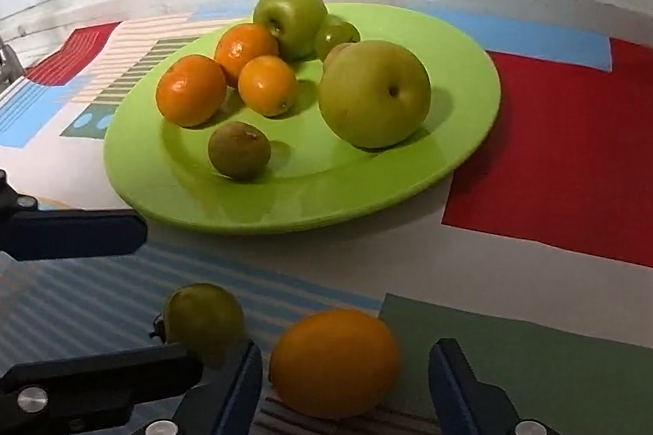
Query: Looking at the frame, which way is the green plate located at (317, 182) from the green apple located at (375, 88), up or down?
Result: down
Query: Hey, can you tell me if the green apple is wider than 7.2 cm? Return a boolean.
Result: False
